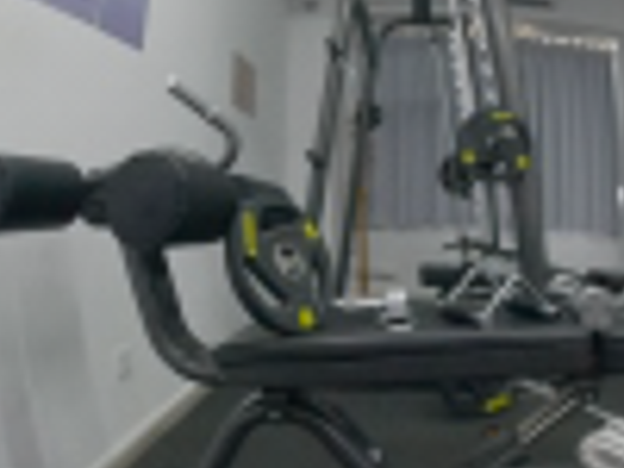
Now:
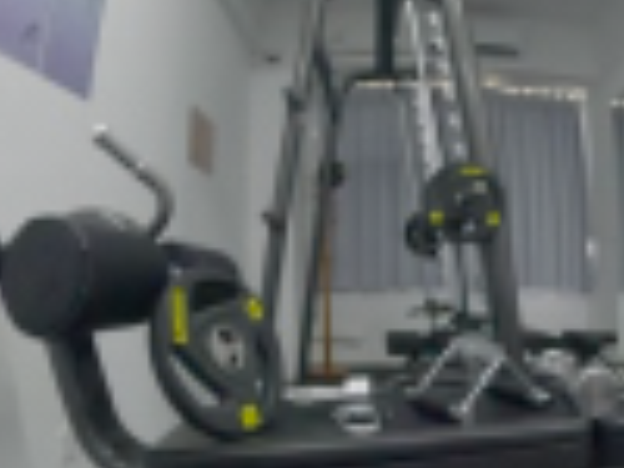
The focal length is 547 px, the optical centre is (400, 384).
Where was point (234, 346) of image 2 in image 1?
[293, 260]
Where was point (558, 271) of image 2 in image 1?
[589, 215]
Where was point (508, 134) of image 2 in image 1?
[541, 81]
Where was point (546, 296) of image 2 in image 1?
[575, 238]
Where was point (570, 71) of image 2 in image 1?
[603, 23]
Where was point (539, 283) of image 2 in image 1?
[570, 226]
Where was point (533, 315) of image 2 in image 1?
[560, 254]
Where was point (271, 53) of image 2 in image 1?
out of view
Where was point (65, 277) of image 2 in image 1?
[165, 199]
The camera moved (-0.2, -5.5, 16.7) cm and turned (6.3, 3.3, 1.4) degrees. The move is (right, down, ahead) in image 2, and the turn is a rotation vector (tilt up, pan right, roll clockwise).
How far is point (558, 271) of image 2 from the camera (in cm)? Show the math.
Same point in image 1: (589, 215)
Lens distortion: too large to triangulate
Estimated depth ≈ 447.3 cm
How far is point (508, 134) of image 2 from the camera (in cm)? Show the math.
Same point in image 1: (541, 81)
Lens distortion: too large to triangulate
Estimated depth ≈ 423.8 cm
